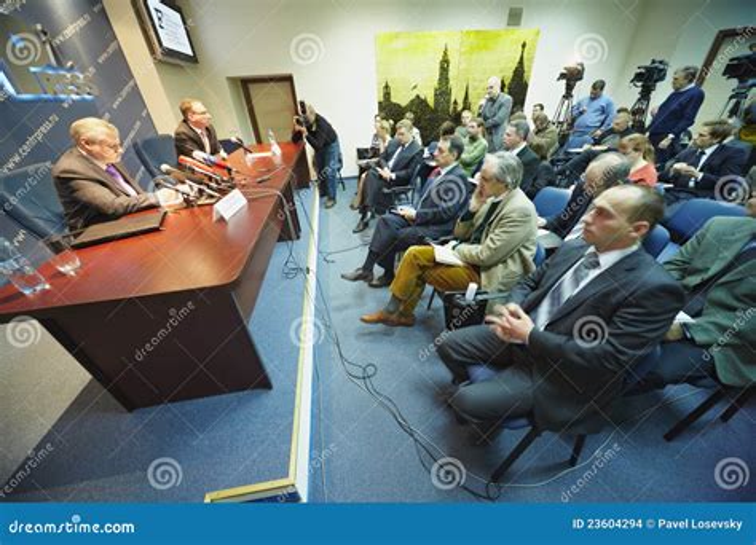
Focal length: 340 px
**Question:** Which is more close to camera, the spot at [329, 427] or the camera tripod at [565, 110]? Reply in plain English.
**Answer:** I'd say the spot at [329, 427].

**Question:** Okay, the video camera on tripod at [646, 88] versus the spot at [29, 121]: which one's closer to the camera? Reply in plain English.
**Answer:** The spot at [29, 121].

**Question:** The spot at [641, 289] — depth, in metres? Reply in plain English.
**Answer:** The camera is 1.23 metres from the spot at [641, 289].

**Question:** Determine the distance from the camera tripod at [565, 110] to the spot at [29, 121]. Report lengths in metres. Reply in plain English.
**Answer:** Looks like 5.83 metres.

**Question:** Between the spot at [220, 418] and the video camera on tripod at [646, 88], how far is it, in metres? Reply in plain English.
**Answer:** The distance is about 5.19 metres.

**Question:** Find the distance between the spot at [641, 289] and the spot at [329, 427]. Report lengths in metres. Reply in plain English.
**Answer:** Roughly 1.46 metres.

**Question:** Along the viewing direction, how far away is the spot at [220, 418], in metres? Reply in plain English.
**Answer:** The spot at [220, 418] sits about 1.63 metres away.

